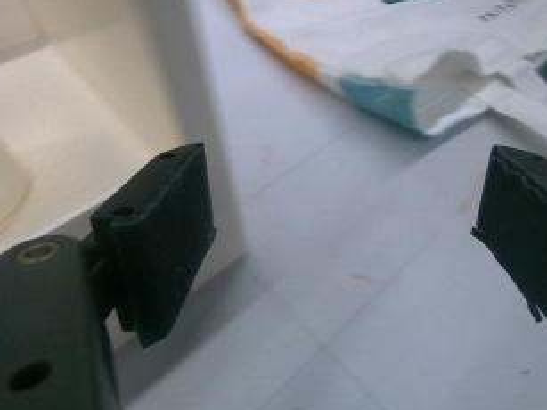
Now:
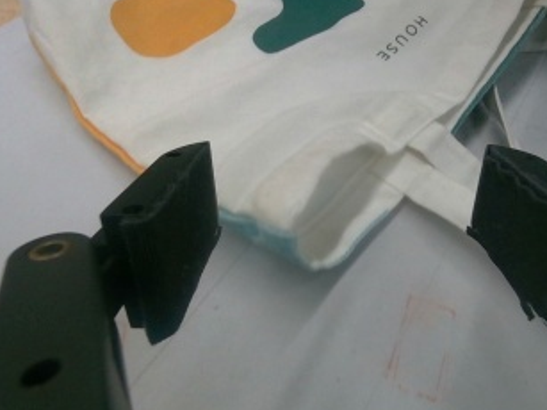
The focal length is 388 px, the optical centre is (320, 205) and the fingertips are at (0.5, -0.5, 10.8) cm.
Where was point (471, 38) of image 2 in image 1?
out of view
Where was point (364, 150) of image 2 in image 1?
[461, 72]
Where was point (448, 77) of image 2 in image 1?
[537, 33]
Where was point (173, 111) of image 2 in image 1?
[314, 26]
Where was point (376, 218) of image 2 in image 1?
[465, 116]
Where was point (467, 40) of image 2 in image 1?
out of view
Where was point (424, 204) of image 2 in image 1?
[505, 112]
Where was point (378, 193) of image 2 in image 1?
[468, 104]
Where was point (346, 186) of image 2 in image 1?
[444, 93]
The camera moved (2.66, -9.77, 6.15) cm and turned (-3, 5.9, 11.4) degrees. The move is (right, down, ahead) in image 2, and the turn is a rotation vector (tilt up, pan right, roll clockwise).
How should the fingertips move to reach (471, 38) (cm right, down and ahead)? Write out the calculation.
Match in image 1: out of view, so can't triangulate
Depth ~ 25.8 cm
Right of the camera = (x - centre x) * depth / focal length = (471 - 320) * 25.8 / 388 = 10.0 cm
Down from the camera = (y - centre y) * depth / focal length = (38 - 205) * 25.8 / 388 = -11.1 cm
Offset = (right, down, depth) - fingertips = (10.0, -11.1, 25.8) - (0.5, -0.5, 10.8) = (9.5, -10.6, 15.0) cm
Between the fingers? no
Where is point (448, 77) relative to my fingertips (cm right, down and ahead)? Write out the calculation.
Match in image 1: (537, 33)
Lens distortion: small
Without the rotation = (537, 33) rotated by (3, -5.9, -11.4) degrees = (454, -18)
Parallax in y = -18 - 77 = -95 px
Pixels from centre = -18 - 205 = -223 px
Depth = (focal length * move down - pixels from centre * move ahead) / parallax = (388 * (-9.77) - (-223) * 6.15) / (-95) = (-3790.76 - (-1371.45)) / (-95) = -2419.31 / (-95) = 25.5 cm
Right of the camera = (x - centre x) * depth / focal length = (448 - 320) * 25.5 / 388 = 8.4 cm
Down from the camera = (y - centre y) * depth / focal length = (77 - 205) * 25.5 / 388 = -8.4 cm
Offset = (right, down, depth) - fingertips = (8.4, -8.4, 25.5) - (0.5, -0.5, 10.8) = (7.9, -7.9, 14.7) cm
Between the fingers? no
